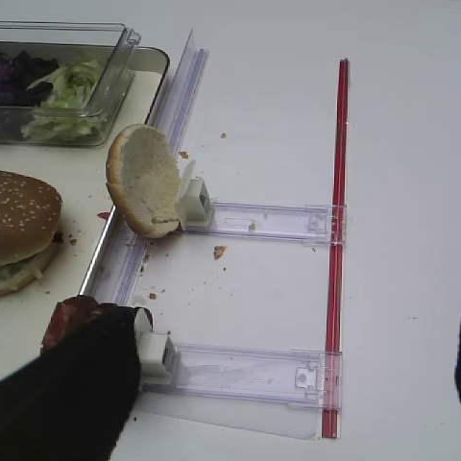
[INFO] sideways move to the meat patties at (71, 318): left by 13.5cm
[INFO] the meat patties at (71, 318) forward distance from tips along the tool axis: 14.2cm
